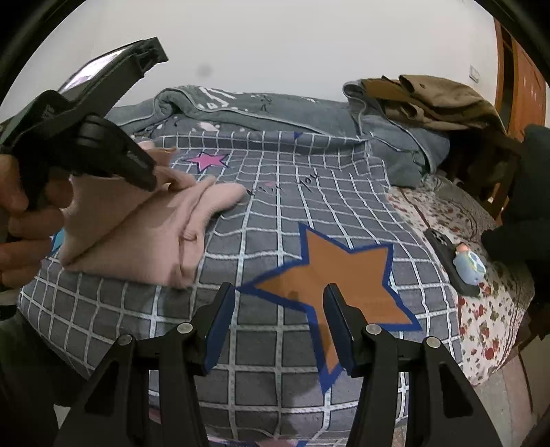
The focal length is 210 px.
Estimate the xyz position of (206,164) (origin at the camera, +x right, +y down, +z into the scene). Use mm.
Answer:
(-176, -167, 471)

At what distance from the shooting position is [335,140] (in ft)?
1.649

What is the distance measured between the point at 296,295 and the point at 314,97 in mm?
890

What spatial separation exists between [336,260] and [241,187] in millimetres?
175

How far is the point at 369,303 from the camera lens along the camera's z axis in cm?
19.2

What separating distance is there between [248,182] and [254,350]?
0.315m

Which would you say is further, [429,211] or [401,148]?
[401,148]

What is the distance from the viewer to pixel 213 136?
0.513 meters

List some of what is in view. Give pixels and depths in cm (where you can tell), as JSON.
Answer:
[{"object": "floral sheet", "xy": [481, 309]}, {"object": "pink garment", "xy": [137, 240]}, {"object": "rolled grey quilt", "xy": [240, 110], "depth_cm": 54.0}, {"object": "orange star", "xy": [343, 275], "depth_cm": 21.1}, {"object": "blanket", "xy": [275, 192], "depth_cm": 36.4}]

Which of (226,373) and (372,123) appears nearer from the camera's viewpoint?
(226,373)

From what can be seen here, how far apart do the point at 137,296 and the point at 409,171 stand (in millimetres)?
653

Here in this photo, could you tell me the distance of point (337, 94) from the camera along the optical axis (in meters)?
0.762

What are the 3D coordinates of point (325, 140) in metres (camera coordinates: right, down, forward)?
(0.120, -0.243, 0.503)

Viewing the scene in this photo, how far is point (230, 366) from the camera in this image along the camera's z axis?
15.3cm

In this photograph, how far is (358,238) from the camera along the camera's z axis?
258mm

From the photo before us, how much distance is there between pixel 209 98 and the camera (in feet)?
1.996

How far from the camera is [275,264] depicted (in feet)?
0.702

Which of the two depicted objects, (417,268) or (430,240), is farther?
(430,240)
